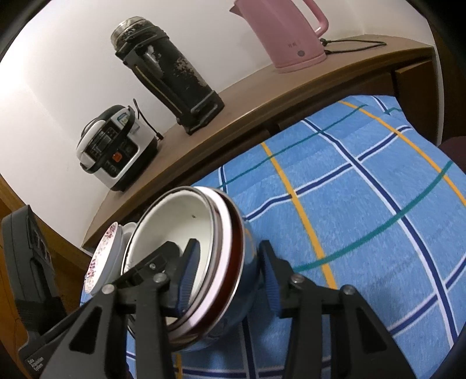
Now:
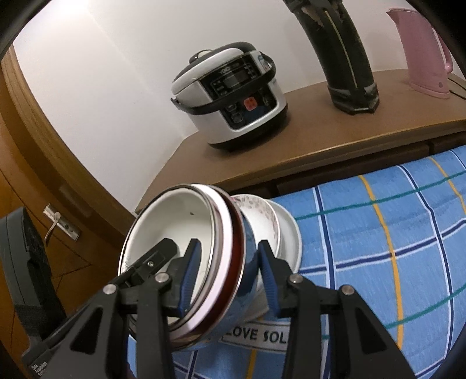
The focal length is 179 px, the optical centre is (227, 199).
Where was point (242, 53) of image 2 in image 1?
[104, 122]
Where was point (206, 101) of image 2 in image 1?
[92, 163]
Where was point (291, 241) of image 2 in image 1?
hidden
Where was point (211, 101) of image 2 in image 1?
[94, 162]
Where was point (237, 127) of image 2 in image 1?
[115, 175]
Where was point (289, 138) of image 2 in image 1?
[148, 172]
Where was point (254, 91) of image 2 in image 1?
[118, 147]
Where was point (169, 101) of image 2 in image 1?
hidden
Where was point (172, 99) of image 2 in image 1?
[80, 163]
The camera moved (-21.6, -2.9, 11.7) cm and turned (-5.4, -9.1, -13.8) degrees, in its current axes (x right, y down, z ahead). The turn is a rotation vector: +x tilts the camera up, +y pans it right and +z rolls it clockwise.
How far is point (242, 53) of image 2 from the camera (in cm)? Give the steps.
Match in image 1: (104, 122)
Lens distortion: too large to triangulate
Depth ≈ 23.0 cm
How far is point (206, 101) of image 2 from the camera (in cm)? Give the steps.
Match in image 1: (92, 163)
Lens distortion: too large to triangulate
Depth ≈ 27.7 cm
